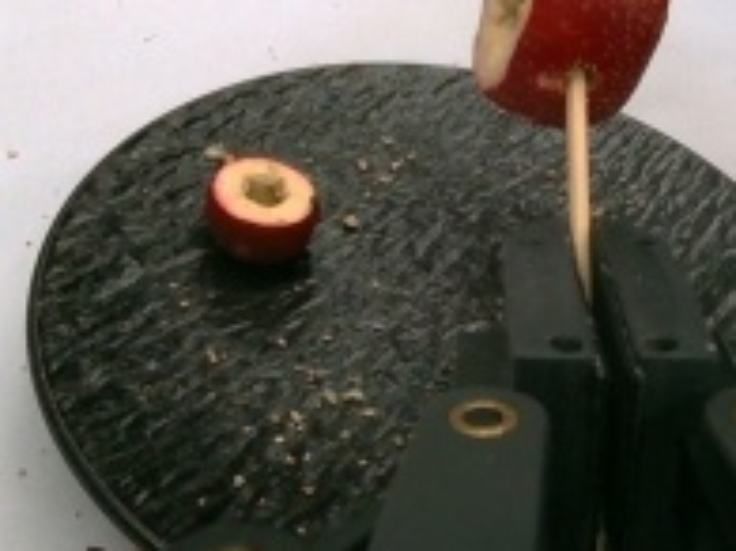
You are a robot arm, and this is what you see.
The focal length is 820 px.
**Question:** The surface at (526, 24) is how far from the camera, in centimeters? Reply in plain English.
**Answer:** The z-distance from the camera to the surface at (526, 24) is 9.2 centimeters.

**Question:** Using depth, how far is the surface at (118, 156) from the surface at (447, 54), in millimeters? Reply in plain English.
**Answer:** The surface at (118, 156) and the surface at (447, 54) sit about 163 millimeters from each other.

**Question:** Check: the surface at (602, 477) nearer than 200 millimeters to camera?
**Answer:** Yes.

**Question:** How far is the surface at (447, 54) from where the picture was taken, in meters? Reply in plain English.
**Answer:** The distance between the lens and the surface at (447, 54) is 0.347 meters.

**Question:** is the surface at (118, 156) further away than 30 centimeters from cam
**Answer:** No.

